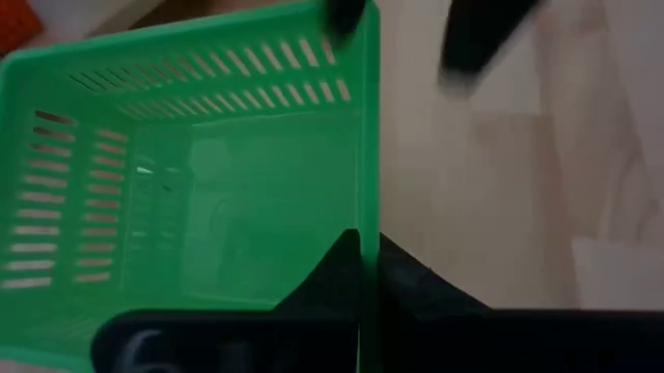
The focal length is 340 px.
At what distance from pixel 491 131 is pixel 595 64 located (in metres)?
0.088

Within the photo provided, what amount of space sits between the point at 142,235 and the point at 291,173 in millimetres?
92

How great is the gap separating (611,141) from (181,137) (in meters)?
0.250

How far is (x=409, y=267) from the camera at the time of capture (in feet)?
0.254

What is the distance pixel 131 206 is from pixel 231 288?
0.080m

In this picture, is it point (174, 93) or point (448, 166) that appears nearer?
point (174, 93)

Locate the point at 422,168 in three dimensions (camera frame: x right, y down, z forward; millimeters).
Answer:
(52, -13, 196)

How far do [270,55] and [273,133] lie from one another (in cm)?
4.8

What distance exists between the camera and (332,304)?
0.061 meters

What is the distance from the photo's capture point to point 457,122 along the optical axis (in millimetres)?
207

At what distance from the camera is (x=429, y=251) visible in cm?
17.7

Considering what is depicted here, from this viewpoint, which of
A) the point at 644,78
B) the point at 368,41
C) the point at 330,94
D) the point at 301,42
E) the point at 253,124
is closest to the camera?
the point at 368,41

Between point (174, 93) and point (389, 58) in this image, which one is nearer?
point (174, 93)

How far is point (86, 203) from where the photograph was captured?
175mm

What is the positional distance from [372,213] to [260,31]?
0.087 meters

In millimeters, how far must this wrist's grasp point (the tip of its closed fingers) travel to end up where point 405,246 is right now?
75

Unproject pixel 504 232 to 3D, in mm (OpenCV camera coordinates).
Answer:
(90, 23, 177)

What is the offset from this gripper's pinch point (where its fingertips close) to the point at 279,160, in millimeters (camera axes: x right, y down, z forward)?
(-39, -35, 67)

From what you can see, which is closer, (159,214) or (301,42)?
(301,42)

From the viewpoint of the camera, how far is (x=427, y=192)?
19.0 centimetres

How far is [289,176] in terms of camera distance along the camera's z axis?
17.4cm

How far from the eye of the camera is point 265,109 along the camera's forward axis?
17.9 centimetres

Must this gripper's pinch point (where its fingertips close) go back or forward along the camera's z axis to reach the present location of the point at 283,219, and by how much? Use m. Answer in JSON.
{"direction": "forward", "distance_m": 0.060}

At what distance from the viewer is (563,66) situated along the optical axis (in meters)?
0.217

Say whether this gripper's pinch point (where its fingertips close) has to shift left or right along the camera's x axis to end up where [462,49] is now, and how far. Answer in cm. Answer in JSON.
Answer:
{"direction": "right", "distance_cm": 1.8}

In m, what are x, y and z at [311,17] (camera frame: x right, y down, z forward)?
(-0.008, -0.064, 0.123)

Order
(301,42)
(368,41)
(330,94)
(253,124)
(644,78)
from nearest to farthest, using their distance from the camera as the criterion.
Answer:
(368,41) < (301,42) < (330,94) < (253,124) < (644,78)
